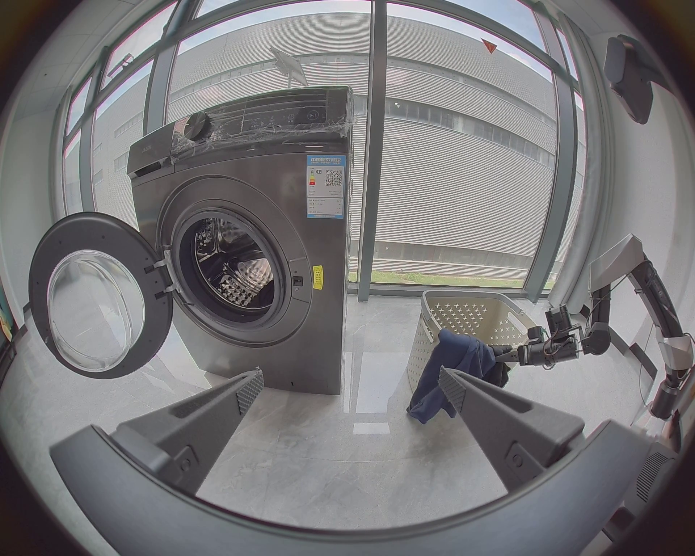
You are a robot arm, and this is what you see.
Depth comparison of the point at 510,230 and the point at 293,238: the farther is the point at 510,230.
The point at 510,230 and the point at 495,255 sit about 221 millimetres from each other.
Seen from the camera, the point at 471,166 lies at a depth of 919 millimetres.
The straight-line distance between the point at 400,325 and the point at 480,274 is 841 millimetres.
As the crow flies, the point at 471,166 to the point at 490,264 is 733 millimetres.
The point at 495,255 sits 1184 millimetres from the camera.
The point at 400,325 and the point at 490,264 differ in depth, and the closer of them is the point at 400,325.
